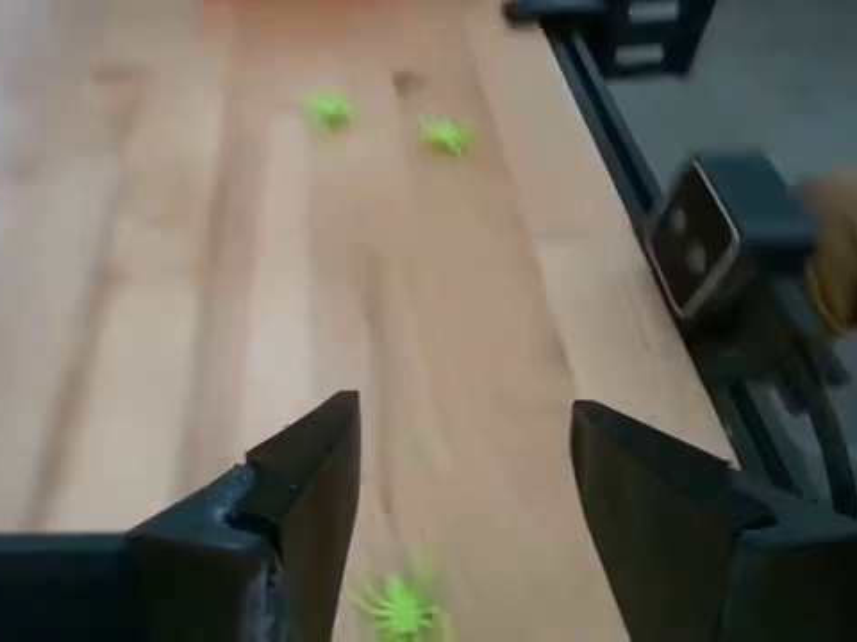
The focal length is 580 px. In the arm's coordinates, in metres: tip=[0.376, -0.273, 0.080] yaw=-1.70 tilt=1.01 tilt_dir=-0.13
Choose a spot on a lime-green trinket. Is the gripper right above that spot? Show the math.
Lime-green trinket: pixel (400, 609)
Where the gripper would land: (445, 553)
Offset right in the picture ≈ -0.013 m
Offset up in the picture ≈ -0.017 m
Picture right, in the arm's axes = (cos(yaw), sin(yaw)) = (cos(-1.70), sin(-1.70)) = (-0.129, -0.992)
Picture up, in the arm's axes = (-sin(yaw), cos(yaw)) = (0.992, -0.129)
Move = offset right × picture right + offset up × picture up = -0.013 × (-0.129, -0.992) + (-0.017) × (0.992, -0.129) = (-0.015, 0.015) m
New position = tip + move = (0.376, -0.273) + (-0.015, 0.015) = (0.361, -0.258) m
Length of the move = √((-0.015)² + 0.015²) = 0.021 m
Lined up (within 0.02 m)? 0.021 ≥ 0.02, so no
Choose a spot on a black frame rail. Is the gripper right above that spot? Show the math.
Black frame rail: pixel (618, 163)
Where the gripper would land: (445, 553)
Offset right in the picture ≈ 0.089 m
Offset up in the picture ≈ 0.178 m
Picture right, in the arm's axes = (cos(yaw), sin(yaw)) = (cos(-1.70), sin(-1.70)) = (-0.129, -0.992)
Picture up, in the arm's axes = (-sin(yaw), cos(yaw)) = (0.992, -0.129)
Move = offset right × picture right + offset up × picture up = 0.089 × (-0.129, -0.992) + 0.178 × (0.992, -0.129) = (0.165, -0.111) m
New position = tip + move = (0.376, -0.273) + (0.165, -0.111) = (0.541, -0.384) m
Length of the move = √(0.165² + (-0.111)²) = 0.199 m
Lined up (within 0.02 m)? 0.199 ≥ 0.02, so no
